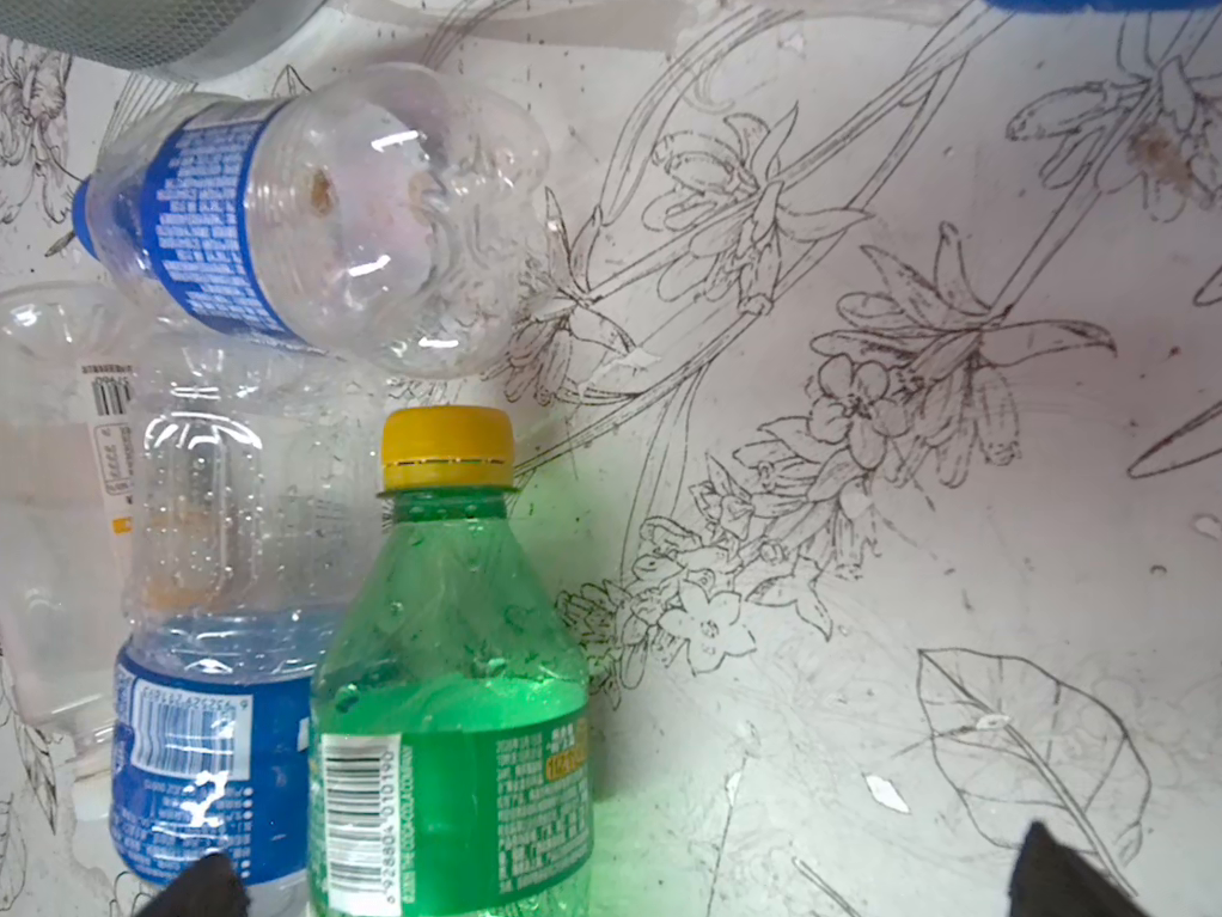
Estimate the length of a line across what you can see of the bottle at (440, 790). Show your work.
Physical size ≈ 5.6 cm
Opposite edges: (312, 790), (588, 790)
Size in pixels = 588 − 312 = 276 px
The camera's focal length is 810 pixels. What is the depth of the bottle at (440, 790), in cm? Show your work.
Distance from the camera = focal length × physical size / size in pixels = 810 × 5.6 / 276 = 16.4 cm
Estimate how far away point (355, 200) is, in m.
0.164
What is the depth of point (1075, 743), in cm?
14.8
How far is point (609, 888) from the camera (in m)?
0.201
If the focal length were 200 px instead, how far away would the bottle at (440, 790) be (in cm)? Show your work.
Distance from the camera = focal length × physical size / size in pixels = 200 × 5.6 / 276 = 4.1 cm
